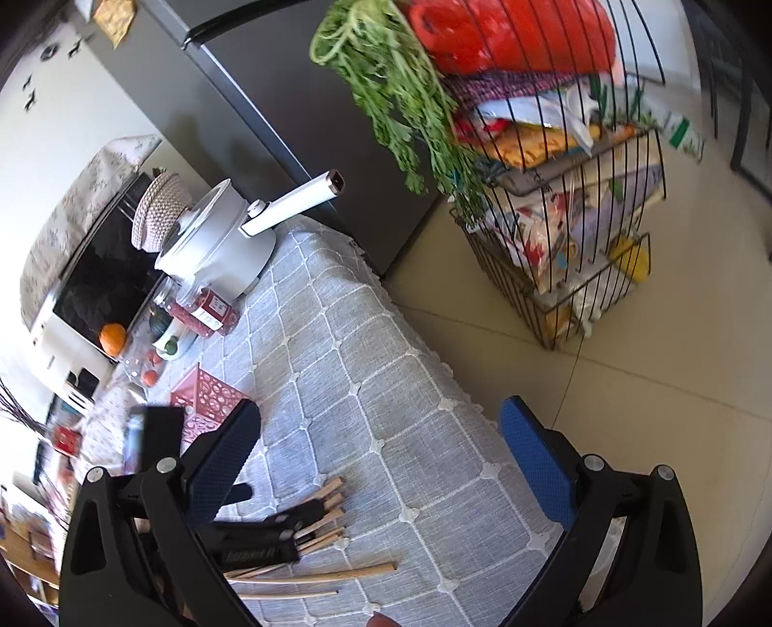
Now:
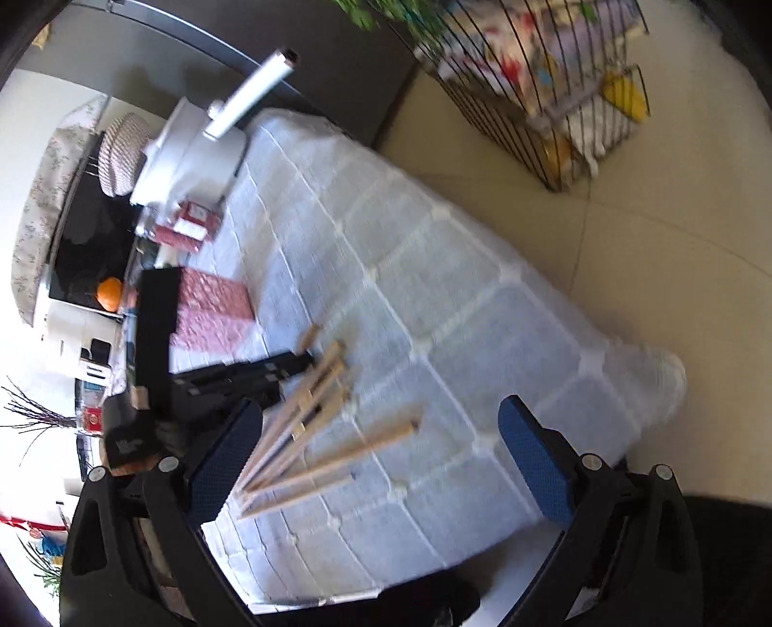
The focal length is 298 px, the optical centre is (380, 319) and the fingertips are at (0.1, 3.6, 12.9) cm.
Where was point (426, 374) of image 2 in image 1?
[410, 532]
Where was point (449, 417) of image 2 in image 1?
[423, 565]
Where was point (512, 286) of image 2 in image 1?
[489, 480]
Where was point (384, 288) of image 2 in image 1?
[387, 460]
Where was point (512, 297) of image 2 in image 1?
[487, 488]
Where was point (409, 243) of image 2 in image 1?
[414, 427]
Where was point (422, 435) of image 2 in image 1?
[399, 573]
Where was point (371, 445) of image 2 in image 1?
[356, 573]
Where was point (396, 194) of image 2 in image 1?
[411, 376]
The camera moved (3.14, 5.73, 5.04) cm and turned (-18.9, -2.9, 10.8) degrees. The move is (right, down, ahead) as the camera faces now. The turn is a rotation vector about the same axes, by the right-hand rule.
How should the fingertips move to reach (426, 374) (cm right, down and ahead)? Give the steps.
Same point in image 1: (410, 532)
Lens distortion: too large to triangulate
Depth ~ 18.6 cm
Right of the camera ~ 2.9 cm
Down from the camera ~ 3.6 cm
From the fingertips = (right, down, depth) - fingertips = (2.9, 3.6, 18.6) - (0.1, 3.6, 12.9) = (2.8, 0.0, 5.7) cm
Would the fingertips close on that exact spot? no
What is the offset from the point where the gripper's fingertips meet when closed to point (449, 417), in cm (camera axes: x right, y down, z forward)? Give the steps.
Same point in image 1: (423, 565)
Lens distortion: too large to triangulate
Depth ~ 17.1 cm
Right of the camera ~ 4.2 cm
Down from the camera ~ 6.0 cm
From the fingertips = (right, down, depth) - fingertips = (4.2, 6.0, 17.1) - (0.1, 3.6, 12.9) = (4.1, 2.4, 4.2) cm
Would the fingertips close on that exact spot? no
